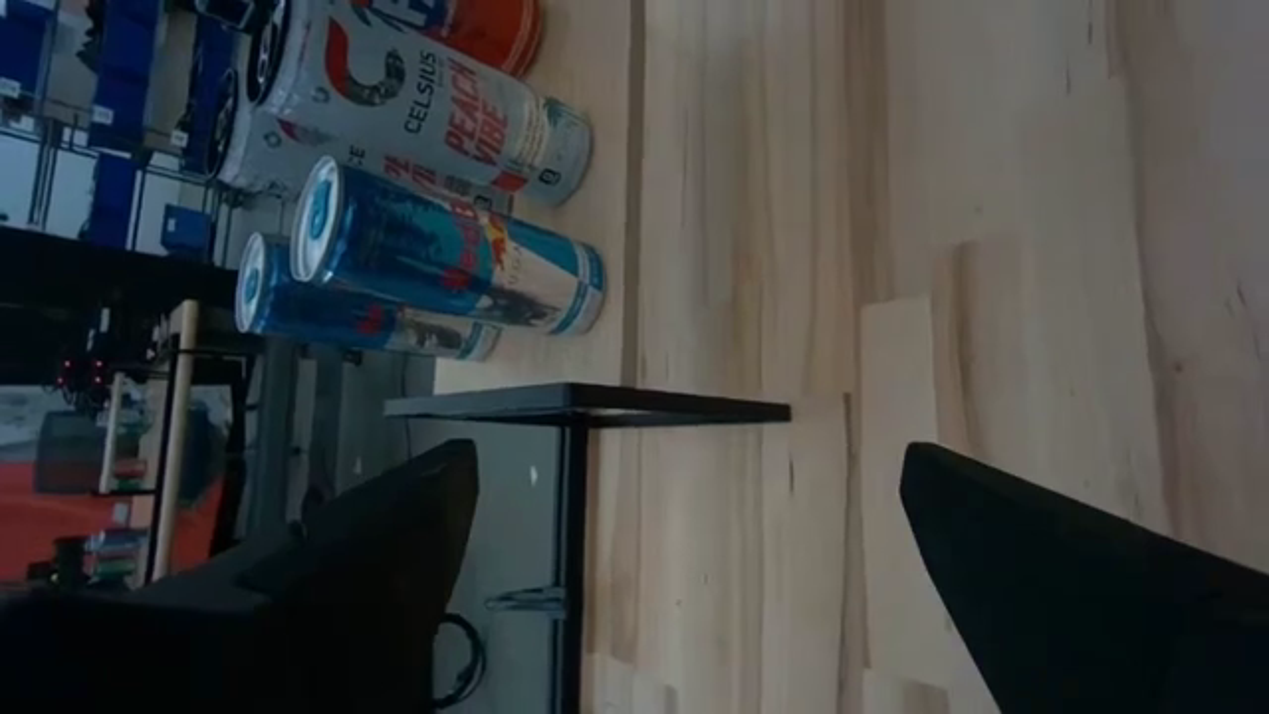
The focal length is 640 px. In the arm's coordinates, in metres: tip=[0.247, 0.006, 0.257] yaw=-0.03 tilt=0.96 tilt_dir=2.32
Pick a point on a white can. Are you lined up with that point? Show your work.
White can: pixel (359, 80)
Spot straight below the gripper: (1081, 515)
Offset right in the image ≈ -0.163 m
Offset up in the image ≈ 0.171 m
Image right, in the arm's axes = (cos(yaw), sin(yaw)) = (cos(-0.03), sin(-0.03)) = (1.000, -0.030)
Image up, in the arm's axes = (-sin(yaw), cos(yaw)) = (0.030, 1.000)
Move = offset right × image right + offset up × image up = -0.163 × (1.000, -0.030) + 0.171 × (0.030, 1.000) = (-0.158, 0.176) m
New position = tip + move = (0.247, 0.006) + (-0.158, 0.176) = (0.089, 0.182) m
Distance to move = √((-0.158)² + 0.176²) = 0.237 m
Lined up (within 0.02 m)? 0.237 ≥ 0.02, so no
